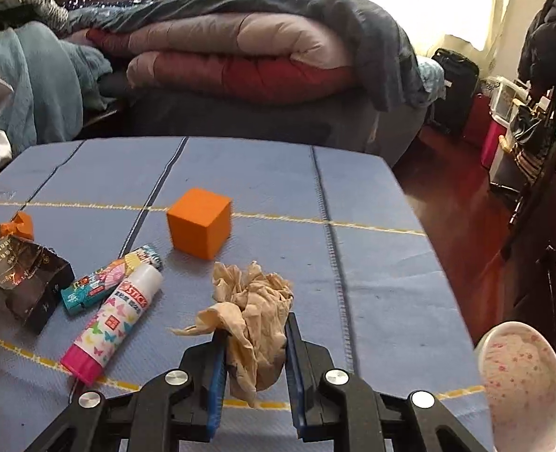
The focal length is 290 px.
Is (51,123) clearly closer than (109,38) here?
Yes

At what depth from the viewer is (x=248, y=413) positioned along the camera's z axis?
130mm

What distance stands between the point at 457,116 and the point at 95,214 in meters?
2.72

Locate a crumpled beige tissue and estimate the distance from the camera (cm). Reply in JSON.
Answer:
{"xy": [254, 316], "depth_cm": 9.7}

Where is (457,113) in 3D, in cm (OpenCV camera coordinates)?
(158.8, -101.6, 204.0)

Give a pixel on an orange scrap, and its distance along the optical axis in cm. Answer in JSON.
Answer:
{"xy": [19, 224], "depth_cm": 18.4}

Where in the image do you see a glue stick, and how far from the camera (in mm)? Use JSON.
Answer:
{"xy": [118, 316], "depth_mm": 142}

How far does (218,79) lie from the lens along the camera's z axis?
1.572 feet

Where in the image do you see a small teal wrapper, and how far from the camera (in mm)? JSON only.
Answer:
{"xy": [109, 278], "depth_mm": 172}

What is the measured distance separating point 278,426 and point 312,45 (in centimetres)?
44.1

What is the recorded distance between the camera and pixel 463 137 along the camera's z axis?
214.0cm

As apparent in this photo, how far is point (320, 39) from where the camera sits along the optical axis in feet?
1.17

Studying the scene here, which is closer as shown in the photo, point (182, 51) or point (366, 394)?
point (366, 394)

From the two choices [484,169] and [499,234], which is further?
[484,169]

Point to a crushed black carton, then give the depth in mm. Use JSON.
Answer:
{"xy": [24, 278], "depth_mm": 143}

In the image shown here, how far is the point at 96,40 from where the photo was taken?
690mm

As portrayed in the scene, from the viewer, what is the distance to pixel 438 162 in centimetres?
169.4

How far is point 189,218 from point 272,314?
11.4 cm

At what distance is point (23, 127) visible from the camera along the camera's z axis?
385 millimetres

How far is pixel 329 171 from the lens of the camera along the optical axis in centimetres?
33.1

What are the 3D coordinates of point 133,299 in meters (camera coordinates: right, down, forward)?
(-0.087, 0.043, 0.153)

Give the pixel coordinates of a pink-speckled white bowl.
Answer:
(522,396)

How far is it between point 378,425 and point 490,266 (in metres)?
1.34
